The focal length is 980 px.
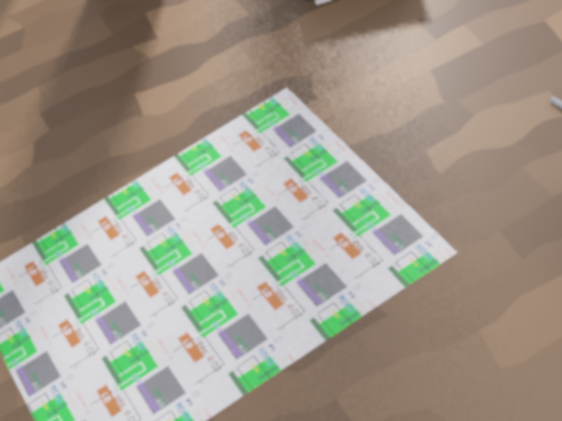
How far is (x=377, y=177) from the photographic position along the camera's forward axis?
0.727m

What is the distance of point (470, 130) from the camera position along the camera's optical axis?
738 mm

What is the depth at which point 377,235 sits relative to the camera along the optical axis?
0.696m

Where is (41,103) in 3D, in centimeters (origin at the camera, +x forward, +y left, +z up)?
(84.0, 20.8, 9.3)

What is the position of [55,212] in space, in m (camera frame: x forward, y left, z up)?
(0.762, 0.177, -0.002)

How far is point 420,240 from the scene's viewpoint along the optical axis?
2.256 feet

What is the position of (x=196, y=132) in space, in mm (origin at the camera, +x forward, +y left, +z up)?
(787, 68, 63)

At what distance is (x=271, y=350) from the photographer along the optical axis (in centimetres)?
65.5

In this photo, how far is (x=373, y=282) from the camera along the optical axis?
67.4 centimetres

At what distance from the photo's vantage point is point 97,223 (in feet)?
2.451

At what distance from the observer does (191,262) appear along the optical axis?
2.328ft

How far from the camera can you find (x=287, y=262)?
69.5 cm
